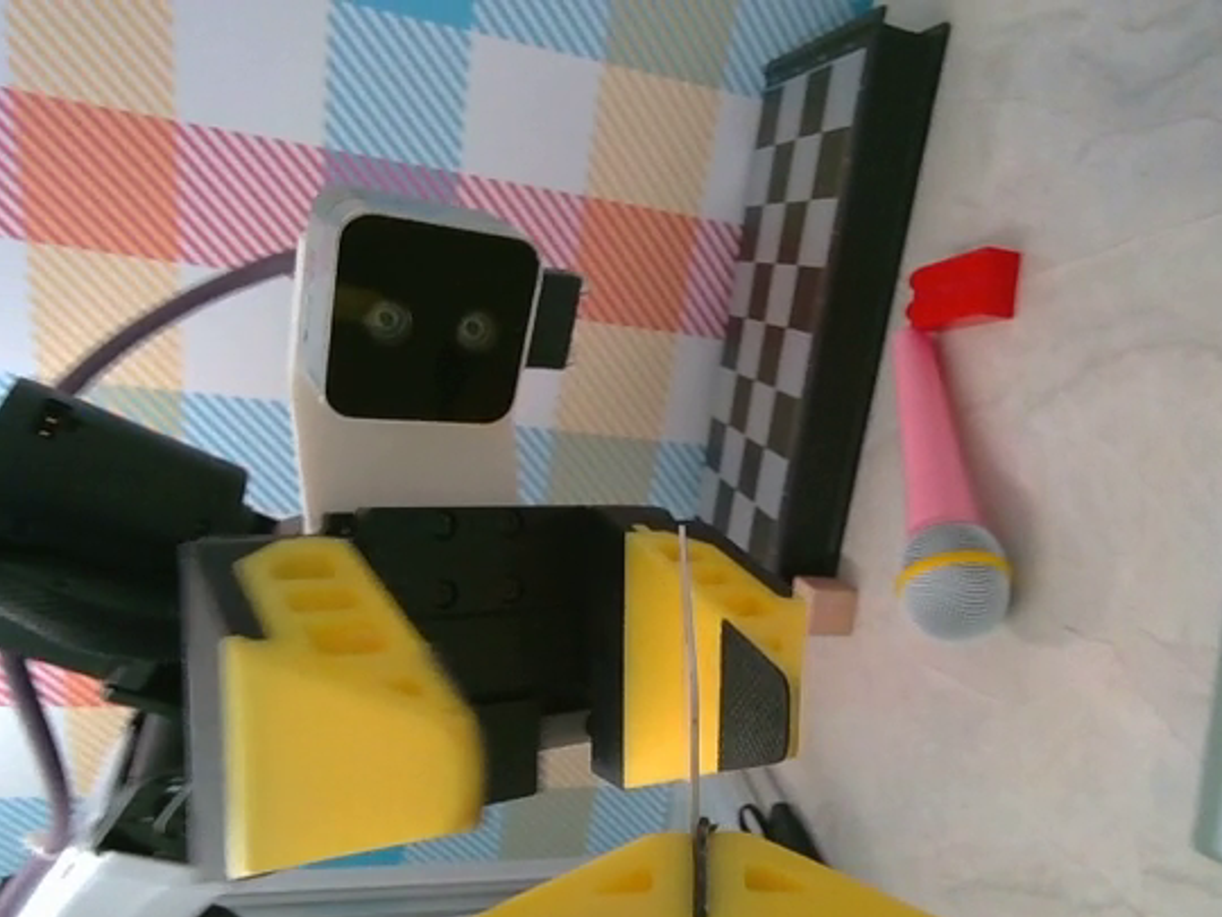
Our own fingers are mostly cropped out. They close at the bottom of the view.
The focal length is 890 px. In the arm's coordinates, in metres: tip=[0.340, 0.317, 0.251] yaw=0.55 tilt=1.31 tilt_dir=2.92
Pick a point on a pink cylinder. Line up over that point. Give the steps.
Pink cylinder: pixel (935, 476)
Where the gripper would land: right of the image
Offset right in the image ≈ -0.248 m
Offset up in the image ≈ 0.158 m
Image right, in the arm's axes = (cos(yaw), sin(yaw)) = (cos(0.55), sin(0.55)) = (0.853, 0.523)
Image up, in the arm's axes = (-sin(yaw), cos(yaw)) = (-0.523, 0.853)
Move = offset right × image right + offset up × image up = -0.248 × (0.853, 0.523) + 0.158 × (-0.523, 0.853) = (-0.294, 0.005) m
Target = tip + move = (0.340, 0.317) + (-0.294, 0.005) = (0.046, 0.322) m
Distance to move = √((-0.294)² + 0.005²) = 0.294 m
Lined up to begin with (within 0.02 m)? 0.294 ≥ 0.02, so no
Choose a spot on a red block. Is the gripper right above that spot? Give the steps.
Red block: pixel (971, 288)
Where the gripper would land: right of the image
Offset right in the image ≈ -0.216 m
Offset up in the image ≈ 0.244 m
Image right, in the arm's axes = (cos(yaw), sin(yaw)) = (cos(0.55), sin(0.55)) = (0.853, 0.523)
Image up, in the arm's axes = (-sin(yaw), cos(yaw)) = (-0.523, 0.853)
Move = offset right × image right + offset up × image up = -0.216 × (0.853, 0.523) + 0.244 × (-0.523, 0.853) = (-0.312, 0.095) m
Target = tip + move = (0.340, 0.317) + (-0.312, 0.095) = (0.028, 0.412) m
Distance to move = √((-0.312)² + 0.095²) = 0.326 m
Lined up (within 0.02 m)? 0.326 ≥ 0.02, so no
